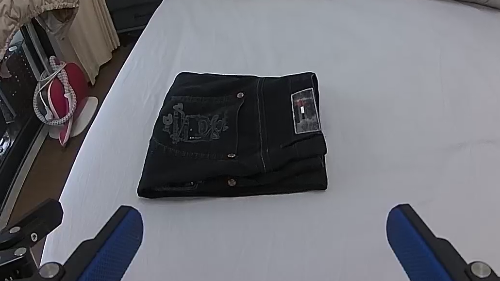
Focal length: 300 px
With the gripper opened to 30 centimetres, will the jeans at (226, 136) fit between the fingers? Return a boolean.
True
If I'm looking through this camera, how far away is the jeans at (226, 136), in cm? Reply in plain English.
Seen from the camera, the jeans at (226, 136) lies at a depth of 42.2 centimetres.
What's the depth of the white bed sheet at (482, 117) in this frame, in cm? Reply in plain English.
From where the picture was taken, the white bed sheet at (482, 117) is about 45.2 centimetres away.
